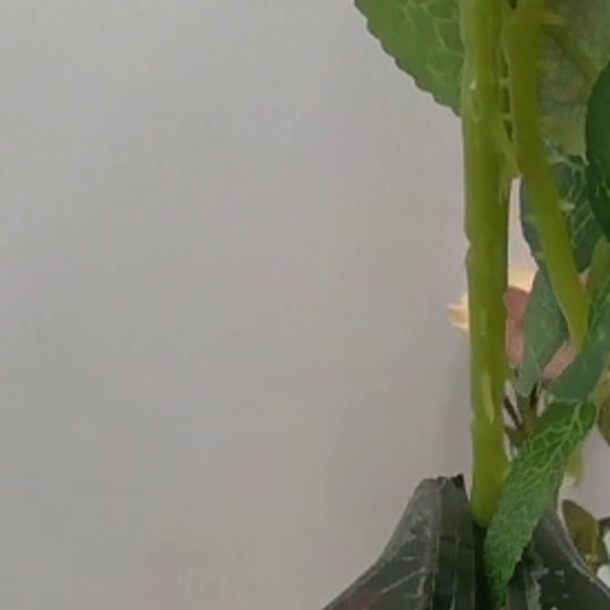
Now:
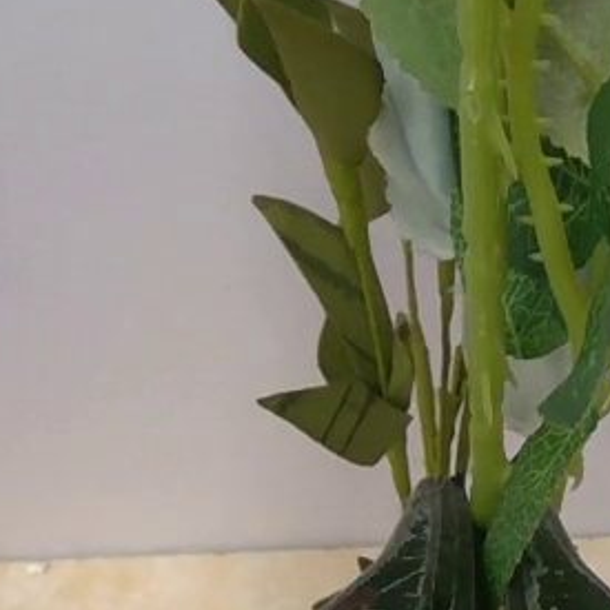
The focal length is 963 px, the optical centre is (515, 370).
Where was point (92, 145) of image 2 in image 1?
[309, 607]
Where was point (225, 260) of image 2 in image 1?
out of view
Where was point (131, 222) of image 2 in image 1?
out of view
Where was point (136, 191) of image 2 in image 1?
out of view
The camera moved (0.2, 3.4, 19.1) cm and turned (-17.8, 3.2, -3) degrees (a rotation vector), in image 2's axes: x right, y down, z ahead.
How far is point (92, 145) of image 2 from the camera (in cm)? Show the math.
In image 1: (309, 607)
Lens distortion: small
With the camera's turn undone = (309, 607) rotated by (17.8, -3.2, 3) degrees = (253, 292)
Parallax in x = 253 - 92 = 161 px
Pixels from centre = 253 - 515 = -262 px
Depth = (focal length * move right - pixels from centre * move ahead) / parallax = (963 * 0.2 - (-262) * 19.1) / 161 = (192.6 - (-5004.2)) / 161 = 5196.8 / 161 = 32.3 cm
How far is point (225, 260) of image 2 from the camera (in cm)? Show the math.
In image 1: out of view, so can't triangulate
Depth: about 34.9 cm
